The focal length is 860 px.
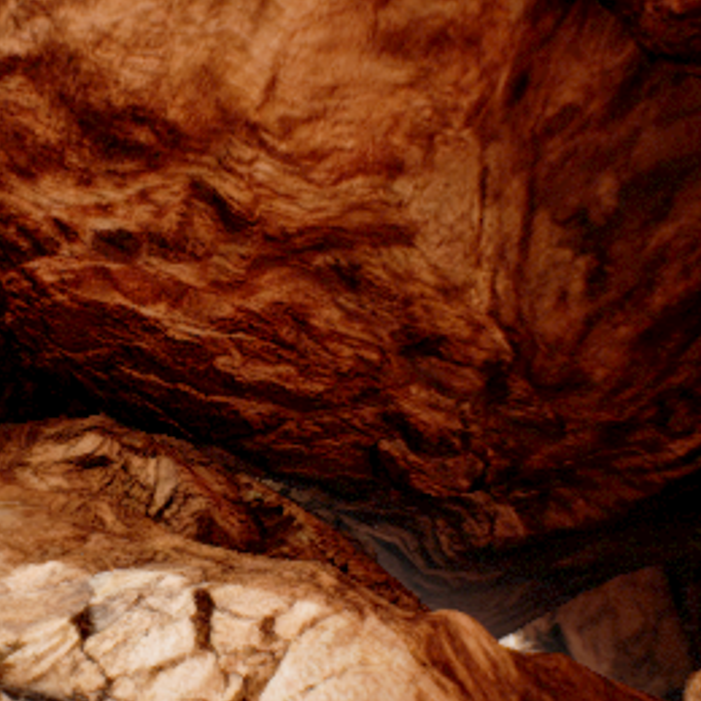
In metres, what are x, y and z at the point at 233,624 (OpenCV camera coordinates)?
(-0.96, 2.18, 6.77)

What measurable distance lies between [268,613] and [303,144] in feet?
26.5

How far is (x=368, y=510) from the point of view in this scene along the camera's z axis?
20.9 metres

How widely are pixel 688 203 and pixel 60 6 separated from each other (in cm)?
999

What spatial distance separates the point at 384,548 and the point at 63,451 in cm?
934

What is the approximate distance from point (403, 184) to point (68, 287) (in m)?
6.23

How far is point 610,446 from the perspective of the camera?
17292 mm

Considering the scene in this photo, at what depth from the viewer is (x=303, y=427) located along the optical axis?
57.6ft

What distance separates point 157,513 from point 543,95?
9.20m

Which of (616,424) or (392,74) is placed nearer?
(392,74)

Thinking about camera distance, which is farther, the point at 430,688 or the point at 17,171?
the point at 17,171

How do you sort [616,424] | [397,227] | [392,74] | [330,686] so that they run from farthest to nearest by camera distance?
[616,424], [397,227], [392,74], [330,686]

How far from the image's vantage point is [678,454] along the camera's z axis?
17.4 m

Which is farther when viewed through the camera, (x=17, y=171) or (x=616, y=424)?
(x=616, y=424)

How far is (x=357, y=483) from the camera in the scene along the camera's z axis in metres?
19.7

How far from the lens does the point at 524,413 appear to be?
53.6ft

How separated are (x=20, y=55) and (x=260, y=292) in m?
5.48

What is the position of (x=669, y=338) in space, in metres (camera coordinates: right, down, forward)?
(4.93, -0.16, 15.51)

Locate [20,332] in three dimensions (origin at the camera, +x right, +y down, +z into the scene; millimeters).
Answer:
(-7007, -381, 17288)

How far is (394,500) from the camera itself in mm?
20295

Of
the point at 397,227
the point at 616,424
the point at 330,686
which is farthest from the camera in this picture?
the point at 616,424

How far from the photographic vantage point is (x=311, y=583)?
8124 mm

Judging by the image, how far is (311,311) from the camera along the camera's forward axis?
1525 cm
